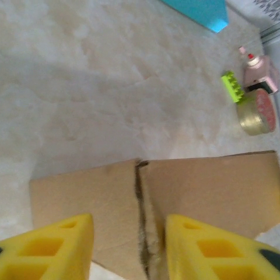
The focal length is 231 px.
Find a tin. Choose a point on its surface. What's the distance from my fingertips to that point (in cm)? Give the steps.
Where the fingertips would meet: pixel (129, 225), depth ≈ 9.4 cm
Tin: pixel (256, 111), depth ≈ 46.0 cm
Ahead = object depth - fingertip depth = 46.0 - 9.4 = 36.6 cm
Right of the fingertips ≈ 26.1 cm
Down from the fingertips ≈ -9.5 cm
Total distance = √(ahead² + right² + down²) = √(36.6² + 26.1² + (-9.5)²) = 45.9 cm
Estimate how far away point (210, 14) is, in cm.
44.0
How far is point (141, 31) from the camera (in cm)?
34.8
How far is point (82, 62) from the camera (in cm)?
27.1
